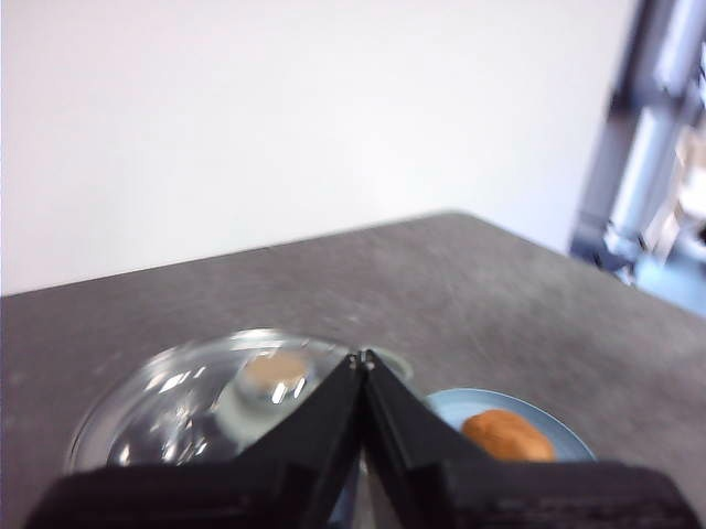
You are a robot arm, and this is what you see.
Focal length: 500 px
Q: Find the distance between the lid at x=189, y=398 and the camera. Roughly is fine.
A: Around 38cm
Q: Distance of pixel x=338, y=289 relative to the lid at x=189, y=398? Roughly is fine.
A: Around 45cm
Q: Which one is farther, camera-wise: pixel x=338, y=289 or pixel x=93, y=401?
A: Pixel x=338, y=289
